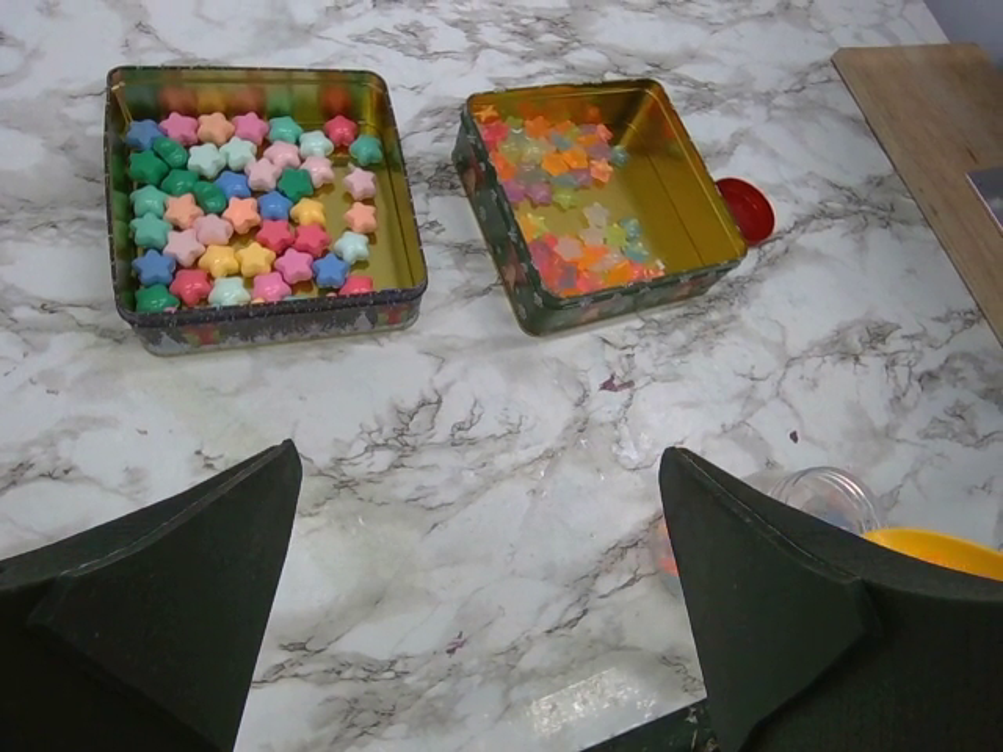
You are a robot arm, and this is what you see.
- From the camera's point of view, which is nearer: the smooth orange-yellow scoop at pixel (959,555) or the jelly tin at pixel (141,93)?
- the smooth orange-yellow scoop
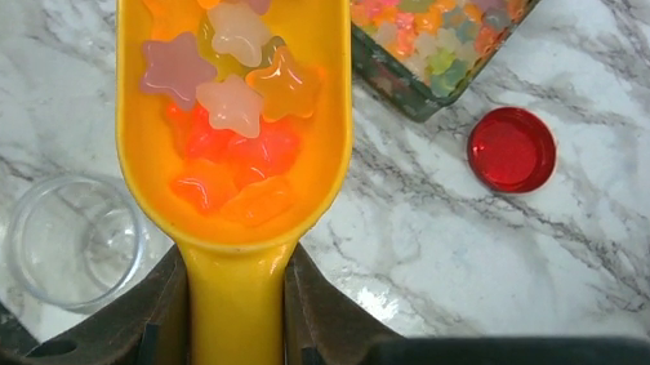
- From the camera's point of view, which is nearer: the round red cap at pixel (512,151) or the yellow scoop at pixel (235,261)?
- the yellow scoop
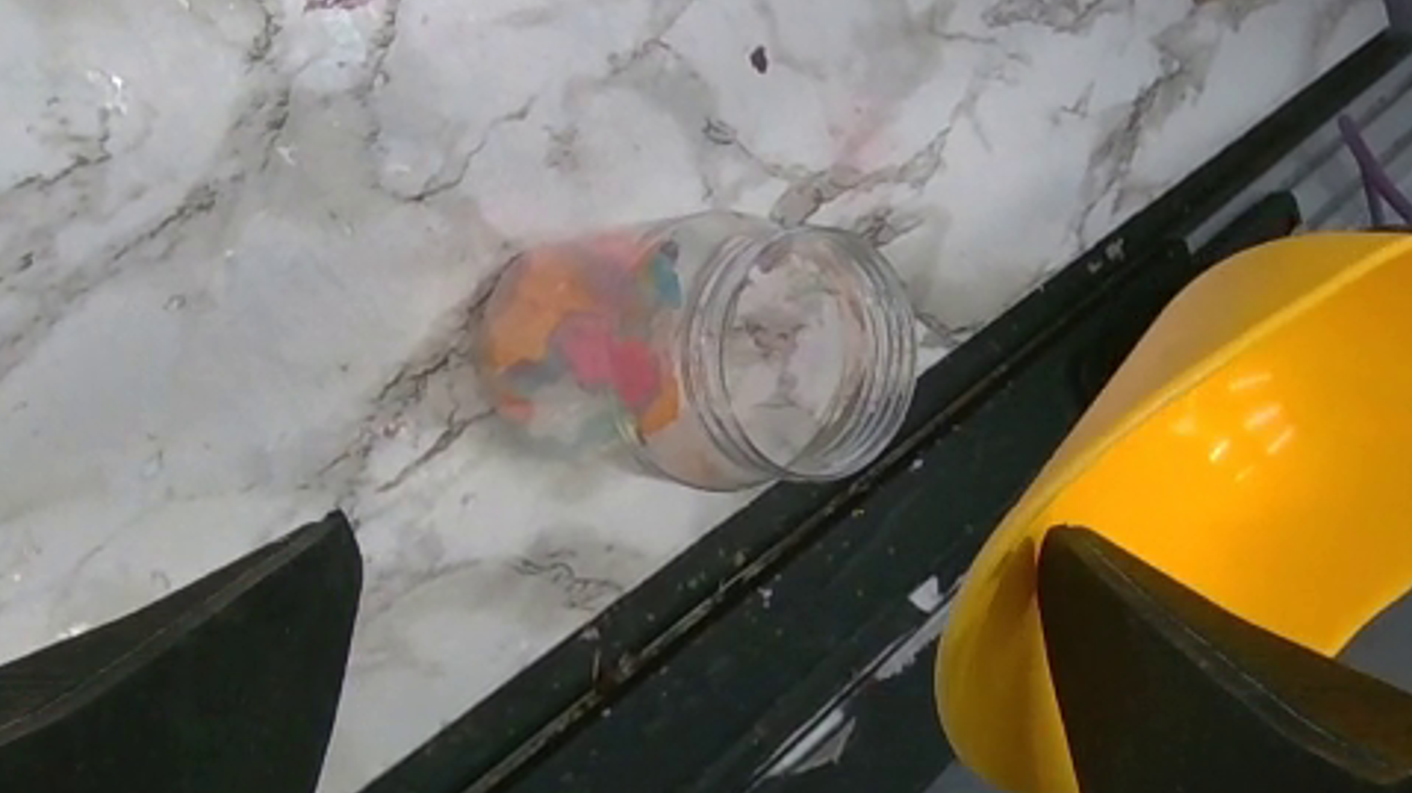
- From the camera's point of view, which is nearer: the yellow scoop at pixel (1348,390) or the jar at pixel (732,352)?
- the yellow scoop
